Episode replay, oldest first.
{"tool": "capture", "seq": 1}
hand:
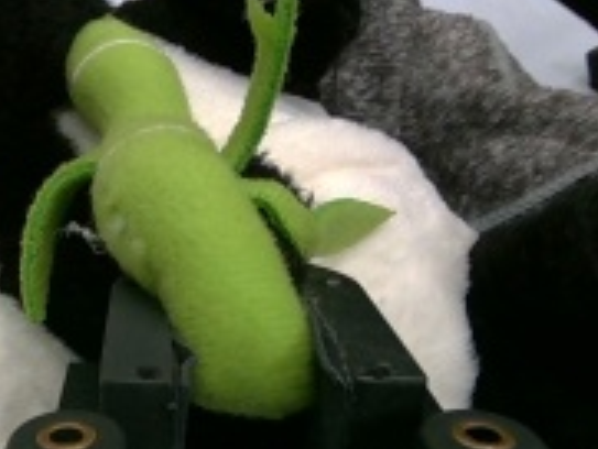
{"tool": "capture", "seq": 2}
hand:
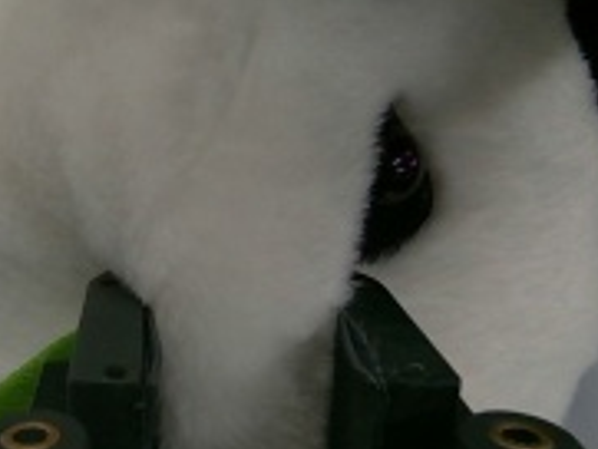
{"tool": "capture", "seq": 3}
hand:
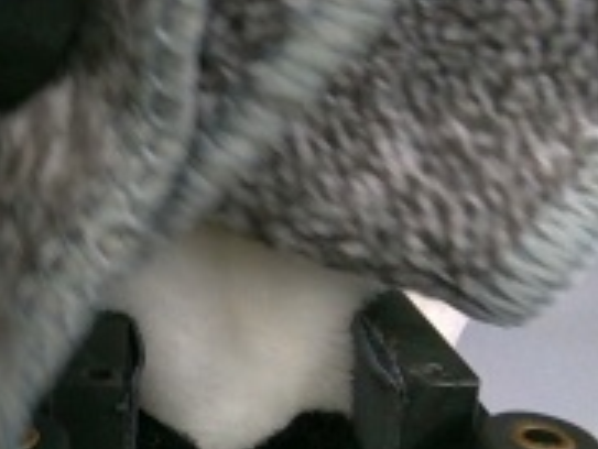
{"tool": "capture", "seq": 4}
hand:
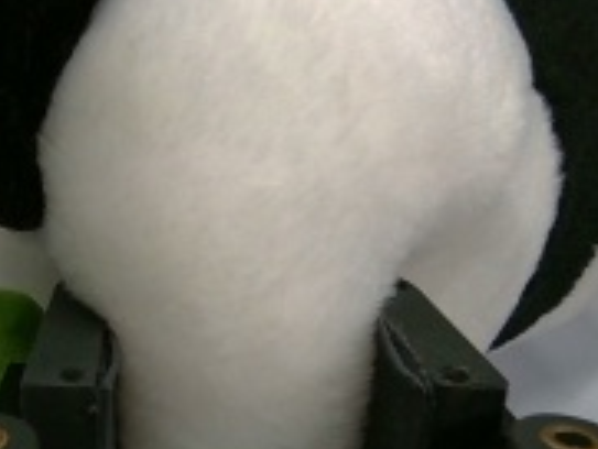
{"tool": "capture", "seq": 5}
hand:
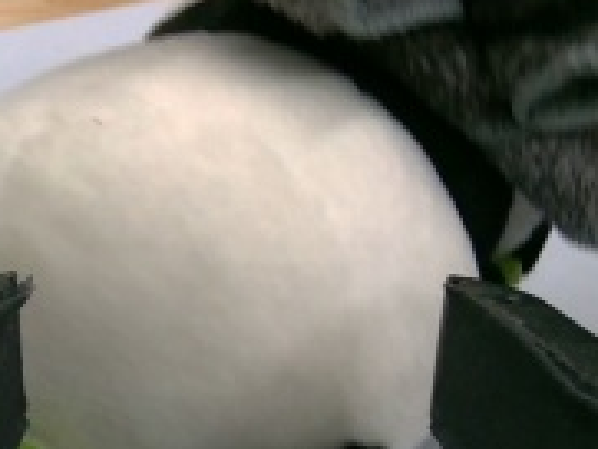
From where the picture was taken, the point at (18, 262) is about 127mm away.
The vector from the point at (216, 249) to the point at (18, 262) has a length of 37mm.
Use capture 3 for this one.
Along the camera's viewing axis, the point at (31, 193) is 75mm out.
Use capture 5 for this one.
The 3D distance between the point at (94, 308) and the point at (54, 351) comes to 13mm.
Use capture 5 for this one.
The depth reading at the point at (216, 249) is 129mm.
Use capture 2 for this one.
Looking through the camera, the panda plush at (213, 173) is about 109mm away.
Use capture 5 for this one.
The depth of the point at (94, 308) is 127mm.
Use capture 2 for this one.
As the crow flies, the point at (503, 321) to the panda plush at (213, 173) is 56mm.
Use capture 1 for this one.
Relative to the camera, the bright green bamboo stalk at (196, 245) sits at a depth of 90mm.
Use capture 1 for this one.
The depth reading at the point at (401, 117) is 293mm.
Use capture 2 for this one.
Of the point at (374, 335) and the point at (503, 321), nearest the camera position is the point at (374, 335).
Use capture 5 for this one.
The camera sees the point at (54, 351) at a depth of 130mm.
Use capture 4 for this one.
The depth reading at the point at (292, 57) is 102mm.
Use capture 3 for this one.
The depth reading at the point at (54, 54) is 74mm.
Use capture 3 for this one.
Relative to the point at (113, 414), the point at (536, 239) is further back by 33mm.
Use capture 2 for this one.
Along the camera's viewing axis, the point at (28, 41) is 112mm out.
